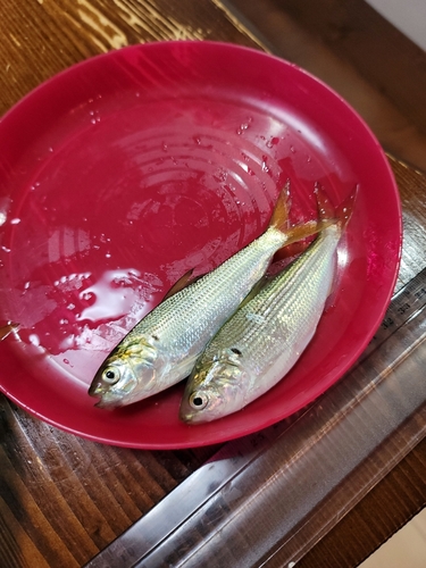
What would you say the width of the fish @ [266, 328] is in meters?

approximately 0.038 m

Compute the real length of the fish @ [266, 328]. Use meters.

approximately 0.138 m

The fish @ [266, 328] is how far from the camera in meters?

approximately 0.389 m

